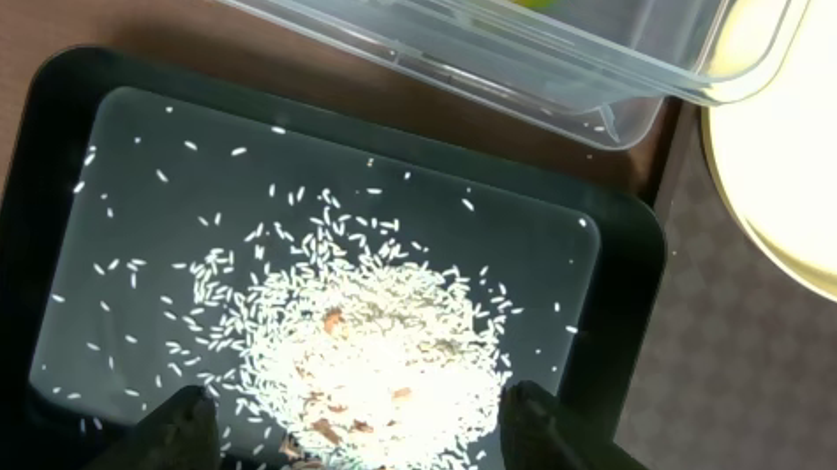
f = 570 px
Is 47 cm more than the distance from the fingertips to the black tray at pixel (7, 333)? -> yep
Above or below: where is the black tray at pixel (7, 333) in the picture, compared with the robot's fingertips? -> above
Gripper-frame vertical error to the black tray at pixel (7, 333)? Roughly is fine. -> down by 9 cm
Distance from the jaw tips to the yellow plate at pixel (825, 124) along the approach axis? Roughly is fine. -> 19 cm
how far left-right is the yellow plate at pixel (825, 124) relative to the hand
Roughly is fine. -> right by 23 cm
